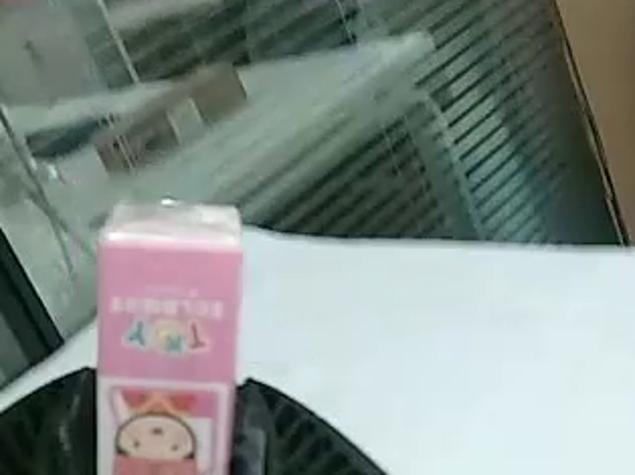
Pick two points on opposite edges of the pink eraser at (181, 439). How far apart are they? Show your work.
Real span ~ 1.8 cm
Edges: (98, 438), (230, 440)
Apparent span = sqrt((230 - 98)**2 + (440 - 438)**2) = 132 px
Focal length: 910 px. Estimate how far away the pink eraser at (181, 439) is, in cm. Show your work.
Depth = focal length * real span / apparent span = 910 * 1.8 / 132 = 12.4 cm
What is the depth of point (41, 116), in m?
0.767
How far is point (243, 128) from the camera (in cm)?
90.5
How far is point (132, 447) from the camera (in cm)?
12.5
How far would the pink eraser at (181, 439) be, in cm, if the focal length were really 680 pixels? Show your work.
Depth = focal length * real span / apparent span = 680 * 1.8 / 132 = 9.3 cm
